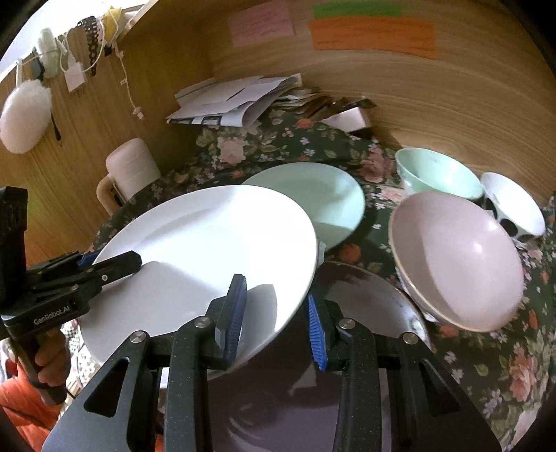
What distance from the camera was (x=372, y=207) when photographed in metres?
0.258

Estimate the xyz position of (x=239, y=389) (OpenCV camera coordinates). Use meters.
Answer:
(-0.027, 0.131, 0.141)

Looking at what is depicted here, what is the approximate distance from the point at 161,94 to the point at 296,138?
295mm

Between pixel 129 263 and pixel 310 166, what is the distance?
280 millimetres

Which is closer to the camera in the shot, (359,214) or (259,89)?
(359,214)

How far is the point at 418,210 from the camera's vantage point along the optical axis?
185 millimetres

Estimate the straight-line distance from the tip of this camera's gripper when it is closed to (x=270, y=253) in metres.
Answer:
0.023

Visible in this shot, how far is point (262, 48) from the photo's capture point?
0.308 meters

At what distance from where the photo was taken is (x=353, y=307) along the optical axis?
0.167 meters

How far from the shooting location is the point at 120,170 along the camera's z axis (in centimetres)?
26.9

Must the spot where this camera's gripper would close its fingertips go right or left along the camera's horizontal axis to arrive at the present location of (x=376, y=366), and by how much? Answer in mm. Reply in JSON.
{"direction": "right", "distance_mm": 32}

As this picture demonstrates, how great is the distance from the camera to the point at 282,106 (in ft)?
0.914

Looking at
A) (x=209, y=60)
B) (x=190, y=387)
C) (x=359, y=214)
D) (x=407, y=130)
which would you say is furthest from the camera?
(x=209, y=60)

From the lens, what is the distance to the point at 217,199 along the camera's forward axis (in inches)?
7.35

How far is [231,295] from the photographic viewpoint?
0.316ft

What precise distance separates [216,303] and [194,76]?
1.609ft

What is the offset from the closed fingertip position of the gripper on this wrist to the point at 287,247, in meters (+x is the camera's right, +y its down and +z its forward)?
(0.009, -0.026, 0.002)

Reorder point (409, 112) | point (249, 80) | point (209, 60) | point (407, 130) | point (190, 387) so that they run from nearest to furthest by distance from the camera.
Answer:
1. point (190, 387)
2. point (409, 112)
3. point (407, 130)
4. point (249, 80)
5. point (209, 60)

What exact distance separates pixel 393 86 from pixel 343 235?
26.5 centimetres

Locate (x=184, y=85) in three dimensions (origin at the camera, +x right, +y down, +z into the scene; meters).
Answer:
(-0.190, -0.312, 0.358)

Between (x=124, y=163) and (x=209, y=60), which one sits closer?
(x=124, y=163)

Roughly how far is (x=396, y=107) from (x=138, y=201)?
1.485 feet

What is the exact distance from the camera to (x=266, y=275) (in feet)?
0.412

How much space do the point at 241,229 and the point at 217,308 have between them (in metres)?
0.080

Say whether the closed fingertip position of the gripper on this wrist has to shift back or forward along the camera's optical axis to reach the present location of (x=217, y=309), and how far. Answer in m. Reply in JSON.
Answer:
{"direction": "back", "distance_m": 0.042}

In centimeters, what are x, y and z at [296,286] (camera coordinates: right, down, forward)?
(1.3, 2.9, 10.8)

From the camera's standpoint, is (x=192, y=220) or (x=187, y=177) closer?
(x=192, y=220)
